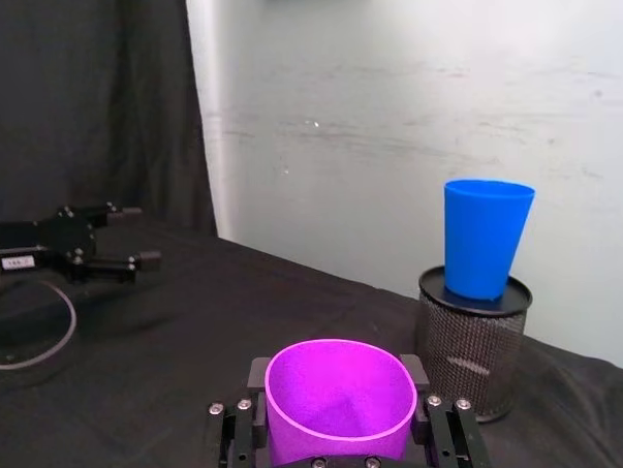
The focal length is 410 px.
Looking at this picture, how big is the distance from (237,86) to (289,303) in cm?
69.8

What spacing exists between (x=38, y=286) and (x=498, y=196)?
0.542 m

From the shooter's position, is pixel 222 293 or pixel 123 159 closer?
pixel 222 293

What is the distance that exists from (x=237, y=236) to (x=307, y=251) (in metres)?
0.252

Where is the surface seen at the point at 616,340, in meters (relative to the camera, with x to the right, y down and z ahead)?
(0.488, 0.171, 0.649)

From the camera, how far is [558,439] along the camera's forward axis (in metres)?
0.297

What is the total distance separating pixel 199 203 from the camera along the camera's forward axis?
1.047 m

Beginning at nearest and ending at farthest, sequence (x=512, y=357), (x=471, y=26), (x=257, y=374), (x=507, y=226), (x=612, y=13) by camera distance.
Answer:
1. (x=257, y=374)
2. (x=507, y=226)
3. (x=512, y=357)
4. (x=612, y=13)
5. (x=471, y=26)

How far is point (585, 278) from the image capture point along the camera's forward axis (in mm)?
653

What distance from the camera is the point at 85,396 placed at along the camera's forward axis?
0.330 meters

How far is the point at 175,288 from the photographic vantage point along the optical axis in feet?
1.722

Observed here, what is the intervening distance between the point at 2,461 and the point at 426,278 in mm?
335

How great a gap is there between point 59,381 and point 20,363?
53 mm

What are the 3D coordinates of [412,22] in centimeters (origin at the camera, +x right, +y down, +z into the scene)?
(17.7, -37.1, 71.4)

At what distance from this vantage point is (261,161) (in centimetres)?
102.0

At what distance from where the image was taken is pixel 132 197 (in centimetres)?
94.1

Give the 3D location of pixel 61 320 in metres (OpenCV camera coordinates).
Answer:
(-0.276, 0.096, 0.441)

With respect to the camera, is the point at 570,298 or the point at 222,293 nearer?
the point at 222,293

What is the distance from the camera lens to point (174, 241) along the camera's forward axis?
0.703m

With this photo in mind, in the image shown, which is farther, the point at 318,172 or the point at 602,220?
the point at 318,172

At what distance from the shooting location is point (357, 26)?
77.6cm

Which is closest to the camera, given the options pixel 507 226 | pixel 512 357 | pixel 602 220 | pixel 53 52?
pixel 507 226

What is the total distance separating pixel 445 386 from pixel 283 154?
0.743 metres
